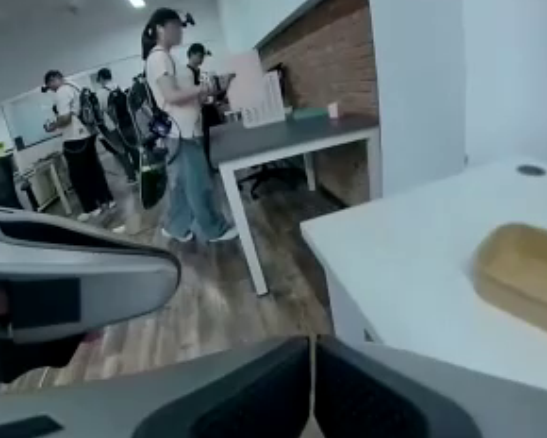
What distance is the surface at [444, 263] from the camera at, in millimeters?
326 millimeters
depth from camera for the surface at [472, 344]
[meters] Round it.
0.22 meters
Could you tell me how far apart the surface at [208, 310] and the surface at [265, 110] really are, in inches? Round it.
49 inches
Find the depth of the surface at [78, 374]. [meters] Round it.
1.20 meters
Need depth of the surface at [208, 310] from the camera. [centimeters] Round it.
148 centimeters
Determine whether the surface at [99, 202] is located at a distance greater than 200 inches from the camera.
no
